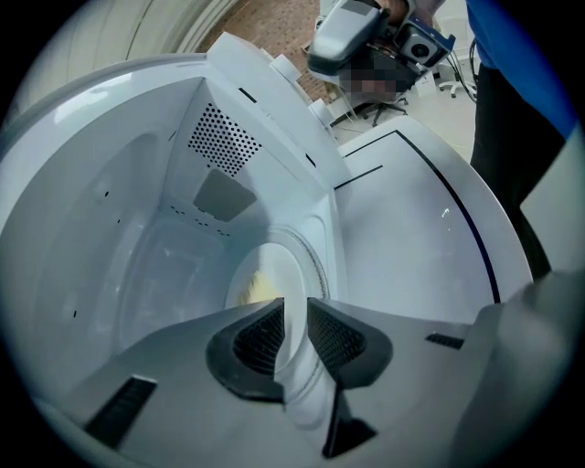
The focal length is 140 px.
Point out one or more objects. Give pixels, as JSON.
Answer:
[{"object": "white plate", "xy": [275, 274]}]

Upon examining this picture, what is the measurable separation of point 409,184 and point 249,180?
207 mm

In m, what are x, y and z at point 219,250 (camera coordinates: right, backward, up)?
(-0.159, -0.281, -0.041)

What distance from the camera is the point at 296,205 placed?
184 millimetres

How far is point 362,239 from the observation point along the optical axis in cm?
16.4

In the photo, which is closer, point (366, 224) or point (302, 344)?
point (302, 344)

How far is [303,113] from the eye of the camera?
0.124 meters

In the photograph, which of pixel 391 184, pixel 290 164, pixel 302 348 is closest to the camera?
pixel 302 348

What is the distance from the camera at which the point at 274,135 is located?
4.36 inches

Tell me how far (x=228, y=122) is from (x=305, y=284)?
0.171 m

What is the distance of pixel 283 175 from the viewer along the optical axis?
5.83 inches

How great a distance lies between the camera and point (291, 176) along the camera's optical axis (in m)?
0.149

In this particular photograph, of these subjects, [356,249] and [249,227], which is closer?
[356,249]

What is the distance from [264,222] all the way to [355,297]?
172 mm

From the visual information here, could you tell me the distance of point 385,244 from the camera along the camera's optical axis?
142mm

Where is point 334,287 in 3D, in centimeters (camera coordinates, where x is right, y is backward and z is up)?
(3.8, -11.8, -5.0)

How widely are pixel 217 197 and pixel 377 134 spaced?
315 mm

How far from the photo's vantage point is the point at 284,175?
0.148 meters
